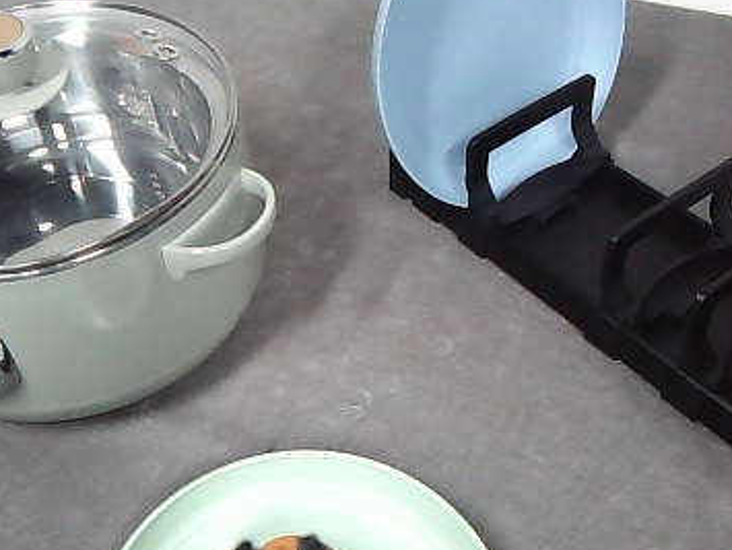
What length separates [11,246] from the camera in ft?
1.977

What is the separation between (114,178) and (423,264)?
0.216 metres

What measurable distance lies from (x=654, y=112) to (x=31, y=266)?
19.04 inches

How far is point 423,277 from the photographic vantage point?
61.6 cm

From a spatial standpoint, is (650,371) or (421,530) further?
(650,371)

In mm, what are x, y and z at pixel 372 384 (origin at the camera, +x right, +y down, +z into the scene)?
(4, 65, 555)

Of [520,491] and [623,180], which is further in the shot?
[623,180]

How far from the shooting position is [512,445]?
524mm

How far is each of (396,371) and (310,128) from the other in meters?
0.247

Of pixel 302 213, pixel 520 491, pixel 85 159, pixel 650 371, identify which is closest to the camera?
pixel 520 491

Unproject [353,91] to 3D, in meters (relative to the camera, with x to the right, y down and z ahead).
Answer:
(-0.011, -0.146, 0.759)

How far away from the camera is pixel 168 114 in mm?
589

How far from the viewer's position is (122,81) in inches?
23.45

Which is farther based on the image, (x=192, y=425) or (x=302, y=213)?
(x=302, y=213)

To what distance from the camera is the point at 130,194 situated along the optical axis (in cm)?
62.5

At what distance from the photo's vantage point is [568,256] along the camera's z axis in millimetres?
612

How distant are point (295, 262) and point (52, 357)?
0.201 m

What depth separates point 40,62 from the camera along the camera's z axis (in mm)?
489

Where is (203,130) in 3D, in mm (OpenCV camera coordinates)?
(-97, -86, 554)

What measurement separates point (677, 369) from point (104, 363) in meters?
0.313

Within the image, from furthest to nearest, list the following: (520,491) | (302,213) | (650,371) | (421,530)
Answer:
(302,213) > (650,371) > (520,491) > (421,530)

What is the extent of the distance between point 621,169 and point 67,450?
1.327 ft

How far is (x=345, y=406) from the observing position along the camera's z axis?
544 millimetres
